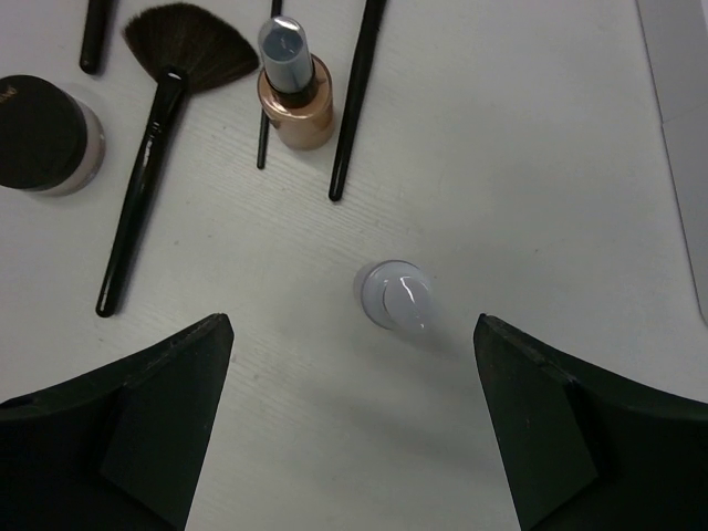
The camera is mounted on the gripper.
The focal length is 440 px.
**Question:** Could you check if the spot at pixel [497, 454] is closer to the camera than 100 millimeters?
**Answer:** No.

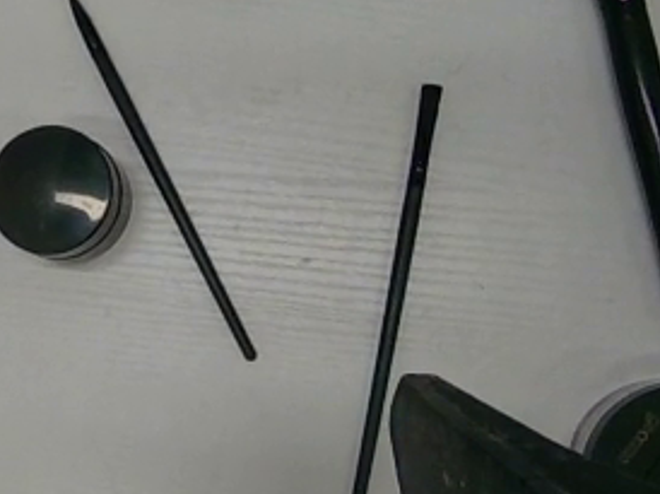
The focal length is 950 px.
**Question:** Could you check if the spot at pixel [249, 222] is closer to the camera than 900 millimeters?
**Answer:** Yes.

